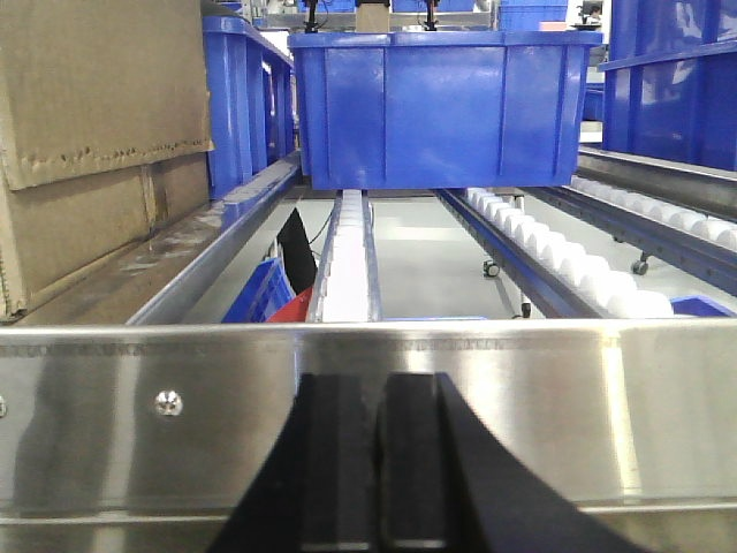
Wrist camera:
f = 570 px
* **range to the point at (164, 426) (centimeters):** 20
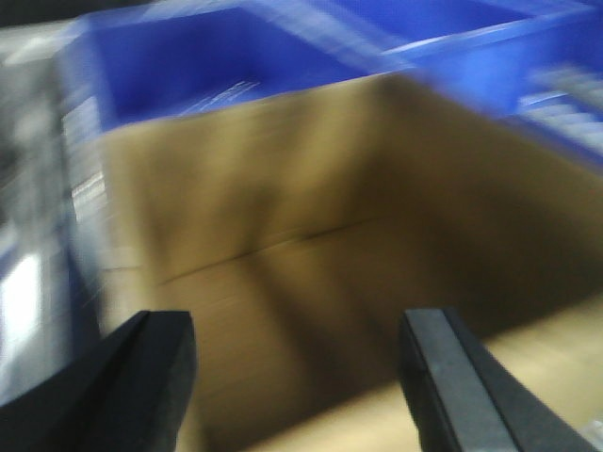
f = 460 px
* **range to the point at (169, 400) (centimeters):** 9
